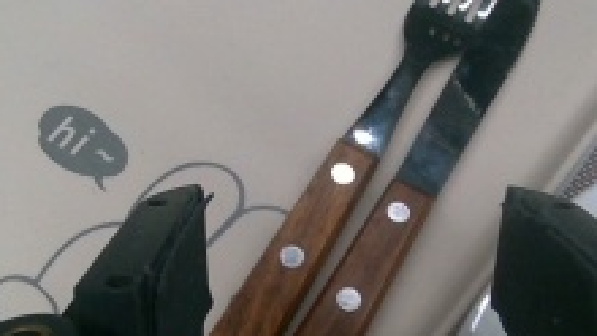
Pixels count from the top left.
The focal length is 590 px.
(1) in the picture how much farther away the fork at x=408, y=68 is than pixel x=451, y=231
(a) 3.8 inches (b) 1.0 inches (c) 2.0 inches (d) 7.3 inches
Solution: b
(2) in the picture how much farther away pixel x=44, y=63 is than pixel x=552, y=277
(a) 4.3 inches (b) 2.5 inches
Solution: a
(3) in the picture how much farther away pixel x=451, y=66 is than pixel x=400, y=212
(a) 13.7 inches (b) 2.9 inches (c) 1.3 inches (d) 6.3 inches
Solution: c
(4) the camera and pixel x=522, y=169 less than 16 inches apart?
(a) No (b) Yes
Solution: b
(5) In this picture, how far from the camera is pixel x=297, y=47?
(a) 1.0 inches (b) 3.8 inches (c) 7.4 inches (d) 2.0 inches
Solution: c
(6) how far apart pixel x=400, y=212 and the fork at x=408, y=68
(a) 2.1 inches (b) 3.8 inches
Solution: a
